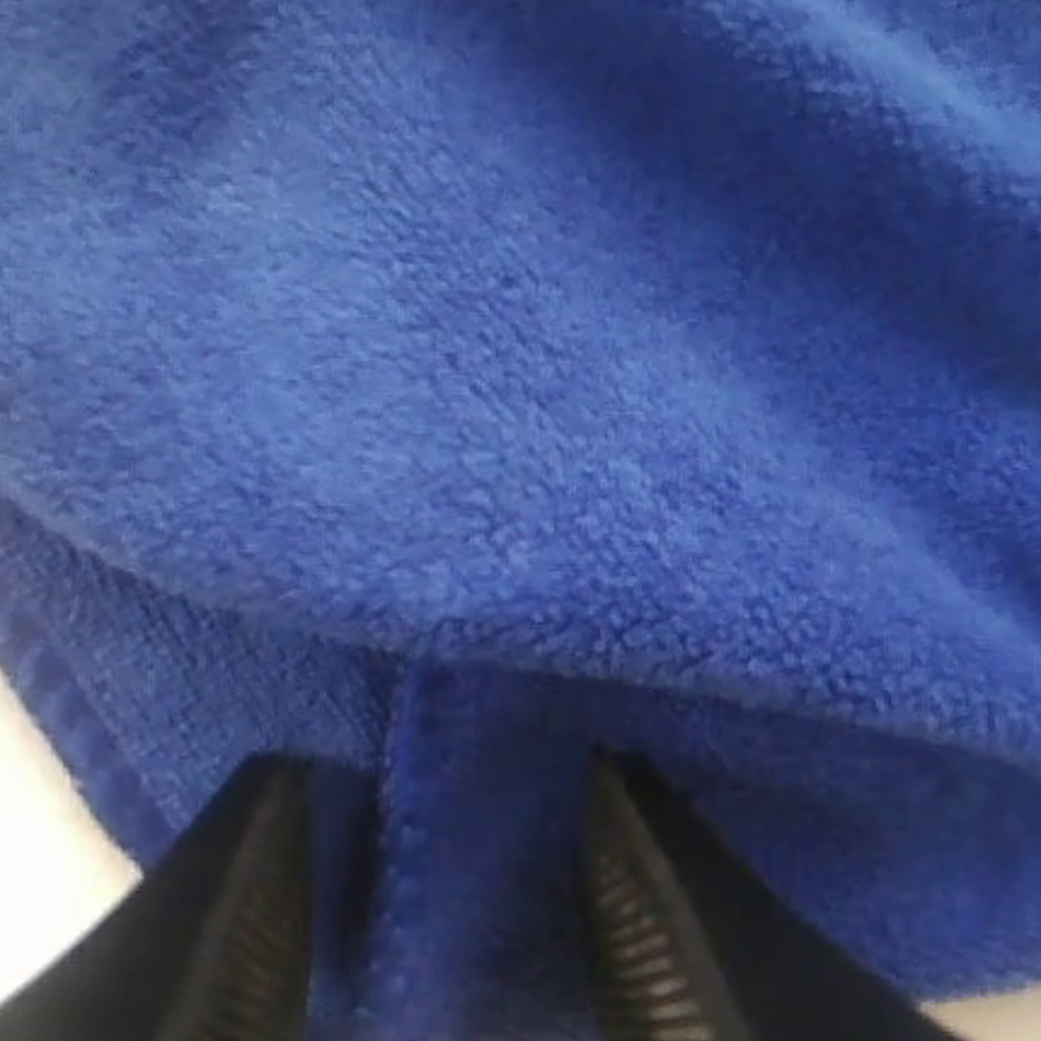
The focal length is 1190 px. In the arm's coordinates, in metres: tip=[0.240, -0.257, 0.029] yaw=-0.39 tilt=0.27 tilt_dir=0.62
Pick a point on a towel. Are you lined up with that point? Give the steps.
Towel: pixel (434, 395)
Where the gripper would land: (442, 840)
Offset right in the image ≈ -0.004 m
Offset up in the image ≈ 0.045 m
Image right, in the arm's axes = (cos(yaw), sin(yaw)) = (cos(-0.39), sin(-0.39)) = (0.925, -0.380)
Image up, in the arm's axes = (-sin(yaw), cos(yaw)) = (0.380, 0.925)
Move = offset right · image right + offset up · image up = -0.004 · (0.925, -0.380) + 0.045 · (0.380, 0.925) = (0.013, 0.043) m
New position = tip + move = (0.240, -0.257) + (0.013, 0.043) = (0.253, -0.214) m
Length of the move = √(0.013² + 0.043²) = 0.045 m
Lined up (within 0.02 m)? 0.045 ≥ 0.02, so no
